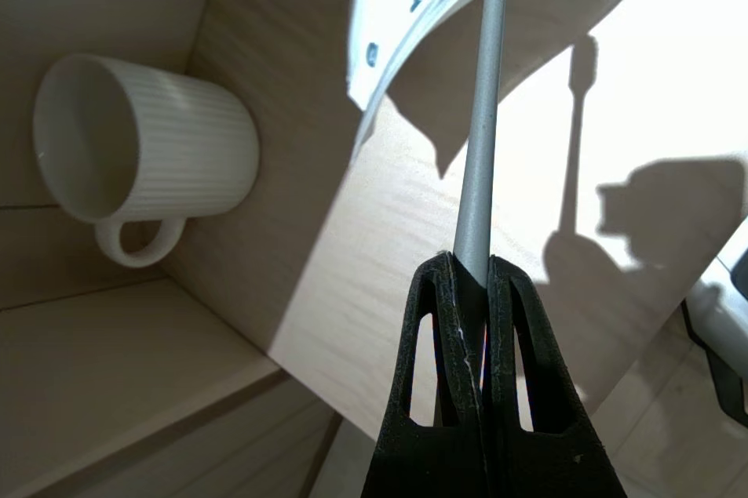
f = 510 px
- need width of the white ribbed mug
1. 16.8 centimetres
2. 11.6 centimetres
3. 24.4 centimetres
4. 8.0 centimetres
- 2
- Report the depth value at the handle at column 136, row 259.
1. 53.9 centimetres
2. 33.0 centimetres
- 2
